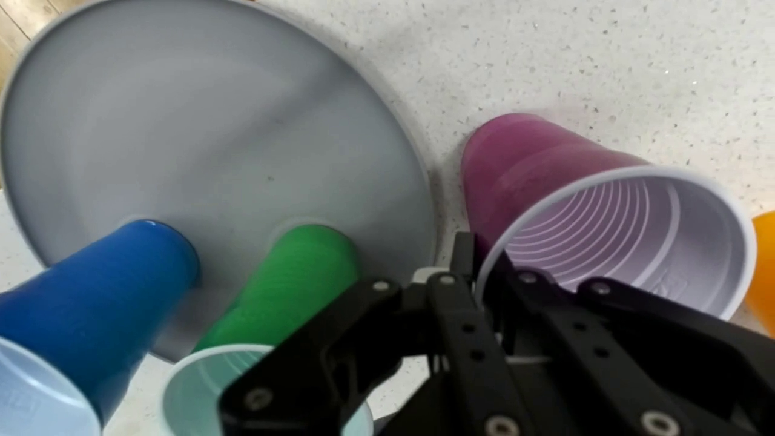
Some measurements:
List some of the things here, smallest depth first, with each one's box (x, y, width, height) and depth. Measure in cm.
1. blue plastic cup: [0, 220, 199, 216], 19.7 cm
2. green plastic cup: [194, 225, 166, 127], 23.8 cm
3. gray plate: [0, 0, 435, 361], 25.3 cm

